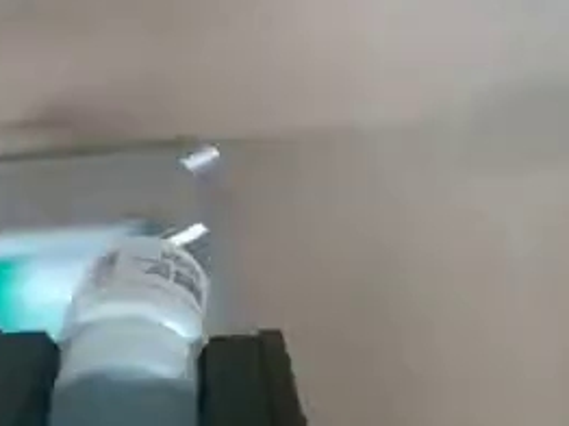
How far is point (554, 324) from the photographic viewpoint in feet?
1.288

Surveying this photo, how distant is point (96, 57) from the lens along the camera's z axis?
0.347 meters

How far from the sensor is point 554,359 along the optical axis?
1.304ft

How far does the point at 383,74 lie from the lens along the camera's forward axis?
357 millimetres

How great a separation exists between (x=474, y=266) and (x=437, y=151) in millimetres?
54

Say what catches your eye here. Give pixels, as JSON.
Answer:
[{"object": "small bottle", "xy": [129, 342]}]

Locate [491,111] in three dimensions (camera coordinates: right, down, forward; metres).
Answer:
(0.086, -0.043, 0.363)

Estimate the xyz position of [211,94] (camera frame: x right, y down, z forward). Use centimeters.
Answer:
(-3.1, -5.1, 35.5)

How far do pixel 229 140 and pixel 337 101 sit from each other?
4.9 cm

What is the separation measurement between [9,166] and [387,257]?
0.169 metres

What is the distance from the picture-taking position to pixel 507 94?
14.23 inches

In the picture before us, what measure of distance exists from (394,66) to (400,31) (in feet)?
0.048

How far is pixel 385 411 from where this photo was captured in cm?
40.1

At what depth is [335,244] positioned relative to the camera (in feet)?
1.238

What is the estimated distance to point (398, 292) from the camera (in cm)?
38.5
